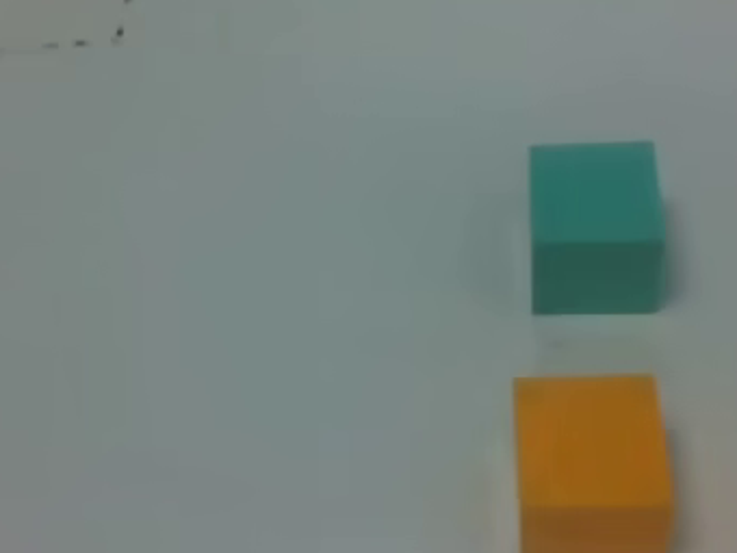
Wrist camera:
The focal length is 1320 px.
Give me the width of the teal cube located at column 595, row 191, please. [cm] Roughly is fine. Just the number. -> 4
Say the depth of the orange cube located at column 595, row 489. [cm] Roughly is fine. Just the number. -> 35
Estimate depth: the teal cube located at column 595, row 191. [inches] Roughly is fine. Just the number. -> 16
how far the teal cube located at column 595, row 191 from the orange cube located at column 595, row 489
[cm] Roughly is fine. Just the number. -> 10
